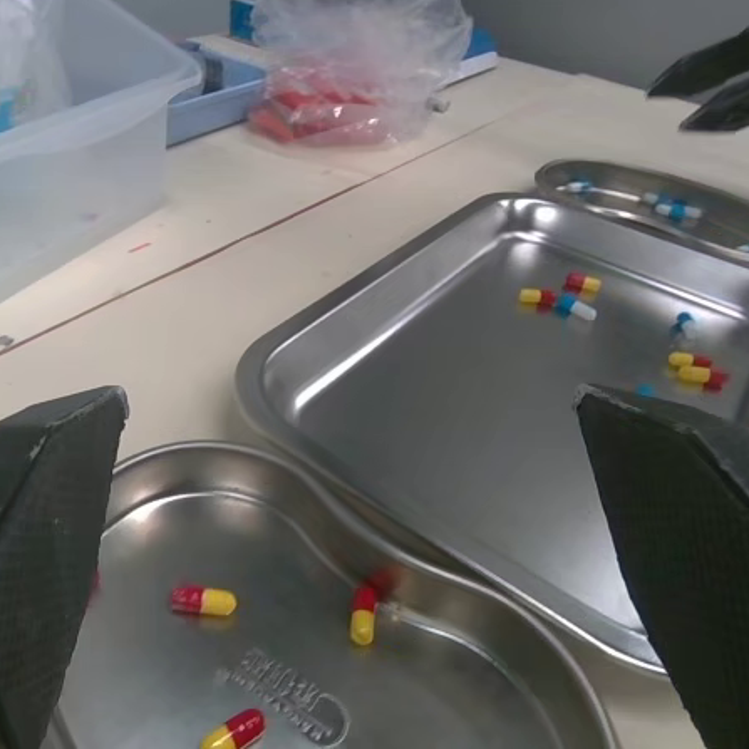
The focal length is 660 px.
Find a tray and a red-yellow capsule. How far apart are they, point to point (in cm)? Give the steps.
Tray: at (421, 387), depth ≈ 30.6 cm
Red-yellow capsule: at (362, 622), depth ≈ 20.5 cm
Gap across the image ≈ 7.7 cm
Depth gap = 30.6 − 20.5 = 10.1 cm
Straight-line distance = √(gap across the image² + depth gap²) = √(7.7² + 10.1²) = 12.7 cm
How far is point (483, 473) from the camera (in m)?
0.265
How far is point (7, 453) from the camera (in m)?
0.070
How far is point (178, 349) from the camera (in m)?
0.312
